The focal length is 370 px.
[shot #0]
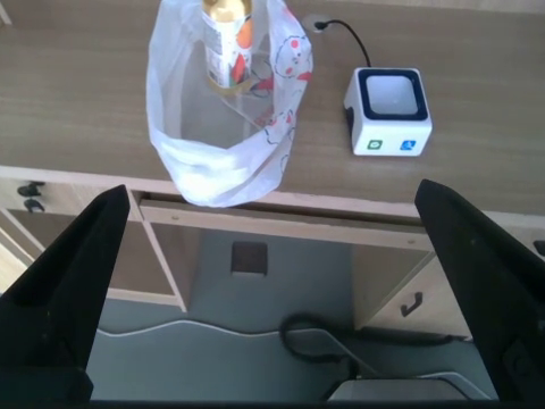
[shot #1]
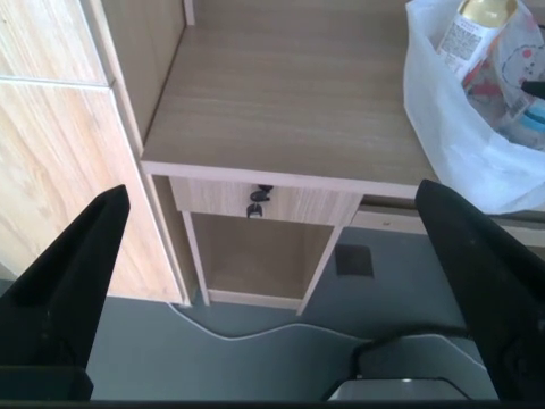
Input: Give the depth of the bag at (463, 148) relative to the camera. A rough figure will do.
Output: 443 millimetres
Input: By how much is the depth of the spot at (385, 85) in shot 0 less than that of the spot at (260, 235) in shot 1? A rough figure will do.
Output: 583 millimetres
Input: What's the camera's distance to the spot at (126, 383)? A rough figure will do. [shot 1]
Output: 969 millimetres
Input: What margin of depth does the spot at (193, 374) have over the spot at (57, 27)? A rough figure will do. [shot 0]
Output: 352 millimetres
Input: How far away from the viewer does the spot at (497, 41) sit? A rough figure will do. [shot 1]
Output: 597 millimetres
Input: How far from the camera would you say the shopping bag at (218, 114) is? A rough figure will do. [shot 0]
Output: 555 millimetres
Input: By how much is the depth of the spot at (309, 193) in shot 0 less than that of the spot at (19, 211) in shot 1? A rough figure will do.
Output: 161 millimetres
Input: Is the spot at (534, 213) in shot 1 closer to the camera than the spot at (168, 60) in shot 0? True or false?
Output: false
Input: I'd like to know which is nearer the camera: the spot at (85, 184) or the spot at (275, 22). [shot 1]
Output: the spot at (85, 184)
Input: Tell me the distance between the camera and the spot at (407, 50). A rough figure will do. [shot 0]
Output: 682 millimetres
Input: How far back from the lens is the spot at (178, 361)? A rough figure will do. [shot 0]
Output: 1022 millimetres
